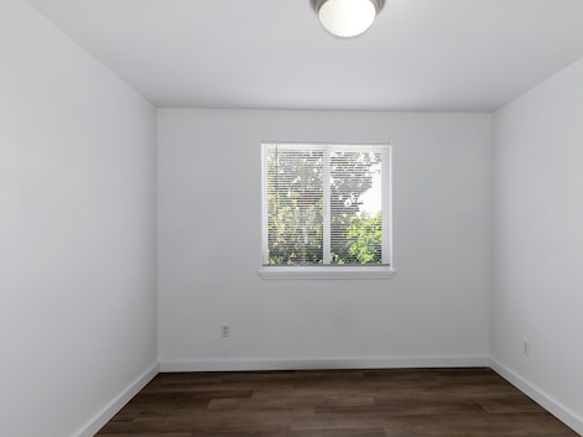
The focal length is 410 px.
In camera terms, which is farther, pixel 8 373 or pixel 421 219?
pixel 421 219

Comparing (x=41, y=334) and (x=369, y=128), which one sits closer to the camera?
(x=41, y=334)

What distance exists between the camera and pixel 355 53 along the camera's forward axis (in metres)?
2.58

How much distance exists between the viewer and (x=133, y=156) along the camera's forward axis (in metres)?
3.37

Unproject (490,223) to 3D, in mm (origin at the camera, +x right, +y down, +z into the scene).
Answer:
(1910, 48, 3815)

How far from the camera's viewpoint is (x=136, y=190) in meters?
3.42

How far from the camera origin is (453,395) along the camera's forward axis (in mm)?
3124

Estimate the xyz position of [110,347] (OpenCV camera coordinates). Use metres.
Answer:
(-1.25, 0.90, 2.95)

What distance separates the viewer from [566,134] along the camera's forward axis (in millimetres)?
2705

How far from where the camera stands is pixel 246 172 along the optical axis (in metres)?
3.87

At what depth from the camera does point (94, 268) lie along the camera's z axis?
2739 mm

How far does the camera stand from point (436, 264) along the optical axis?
3.82 metres

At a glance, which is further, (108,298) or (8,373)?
(108,298)

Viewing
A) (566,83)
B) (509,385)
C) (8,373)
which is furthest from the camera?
(509,385)

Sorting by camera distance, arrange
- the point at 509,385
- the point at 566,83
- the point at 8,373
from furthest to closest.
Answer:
the point at 509,385 → the point at 566,83 → the point at 8,373

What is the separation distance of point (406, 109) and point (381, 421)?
2643 mm

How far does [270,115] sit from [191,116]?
0.72m

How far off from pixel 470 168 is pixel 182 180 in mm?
2709

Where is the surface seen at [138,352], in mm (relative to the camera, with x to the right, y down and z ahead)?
(-1241, 1092, 3428)

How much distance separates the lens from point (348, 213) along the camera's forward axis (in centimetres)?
397

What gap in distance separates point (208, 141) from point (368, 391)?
2594mm

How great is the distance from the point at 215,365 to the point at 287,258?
47.0 inches

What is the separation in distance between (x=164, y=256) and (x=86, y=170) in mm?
1376
